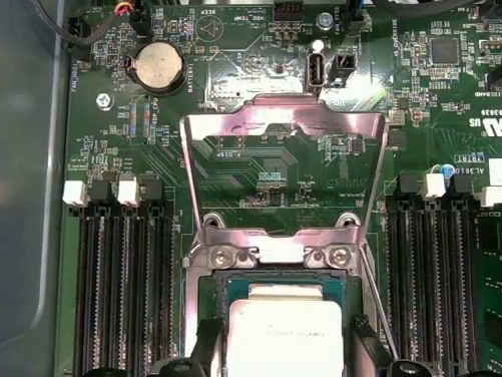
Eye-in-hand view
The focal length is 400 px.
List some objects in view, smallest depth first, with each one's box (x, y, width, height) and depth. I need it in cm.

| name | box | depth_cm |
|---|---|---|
| silver screw | [399, 362, 20, 13] | 10.4 |
| silver screw | [330, 247, 21, 21] | 15.6 |
| silver screw | [211, 246, 22, 23] | 15.7 |
| metal CPU socket bracket | [180, 94, 208, 259] | 15.7 |
| black USB port | [306, 52, 20, 43] | 15.9 |
| silver screw | [96, 93, 17, 18] | 16.9 |
| silver screw | [316, 12, 19, 19] | 17.3 |

